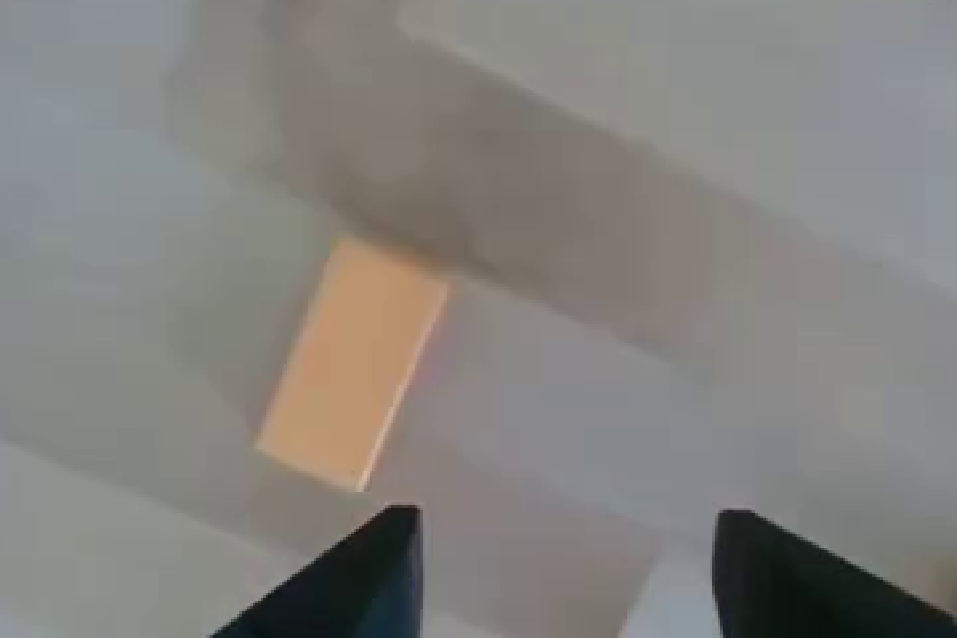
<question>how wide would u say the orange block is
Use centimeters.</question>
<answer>Edge to edge, the orange block spans 3.1 cm.</answer>
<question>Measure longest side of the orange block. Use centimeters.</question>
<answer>Judging from the image, the orange block is about 6.2 cm long.</answer>
